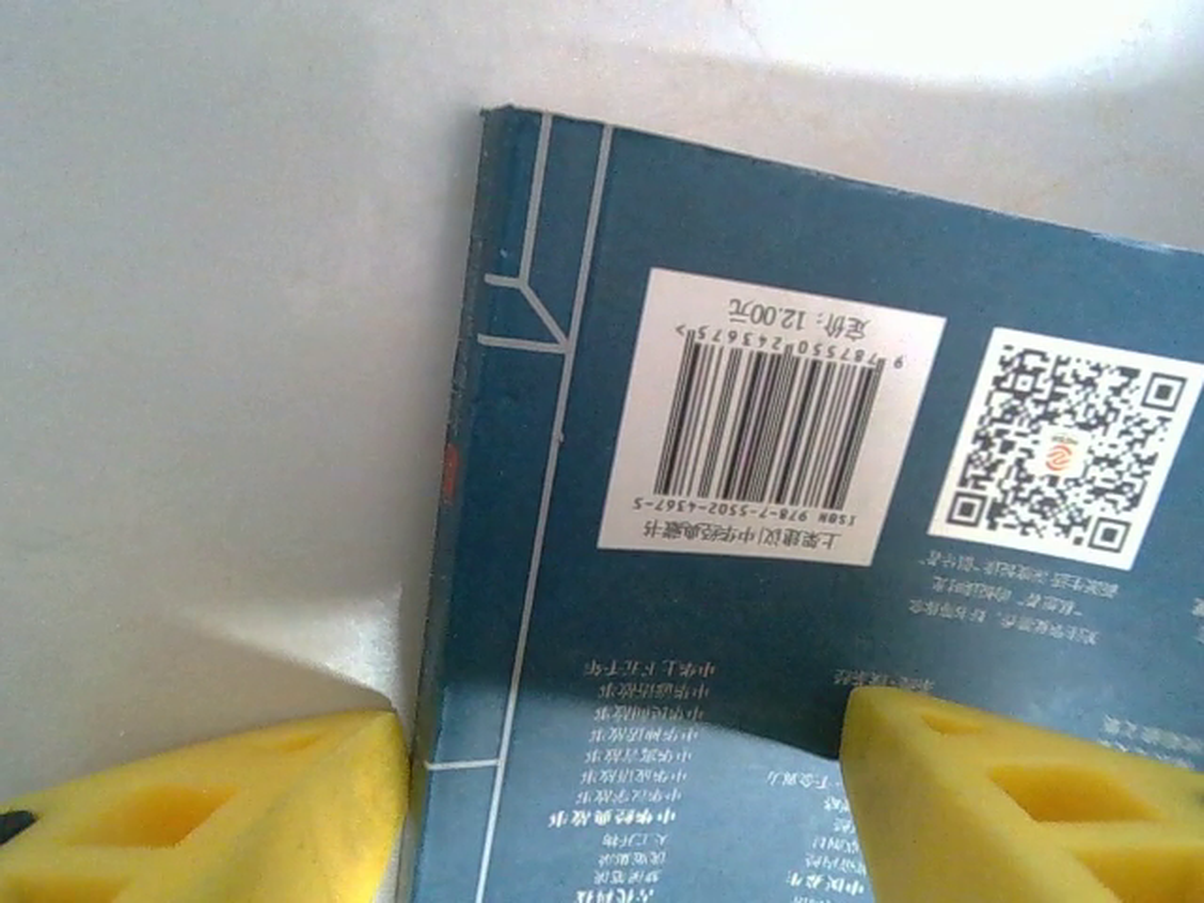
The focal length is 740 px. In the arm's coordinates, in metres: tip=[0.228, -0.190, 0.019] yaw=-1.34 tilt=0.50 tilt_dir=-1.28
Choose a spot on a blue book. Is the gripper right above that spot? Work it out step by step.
Blue book: pixel (804, 437)
Where the gripper would land: (615, 725)
Offset right in the image: about 0.017 m
Offset up in the image: about 0.039 m
Image right, in the arm's axes = (cos(yaw), sin(yaw)) = (cos(-1.34), sin(-1.34)) = (0.229, -0.973)
Image up, in the arm's axes = (-sin(yaw), cos(yaw)) = (0.973, 0.229)
Move = offset right * image right + offset up * image up = 0.017 * (0.229, -0.973) + 0.039 * (0.973, 0.229) = (0.042, -0.008) m
Target = tip + move = (0.228, -0.190) + (0.042, -0.008) = (0.270, -0.198) m
Length of the move = sqrt(0.042^2 + (-0.008)^2) = 0.043 m
Lined up (within 0.02 m)? 0.043 >= 0.02, so no
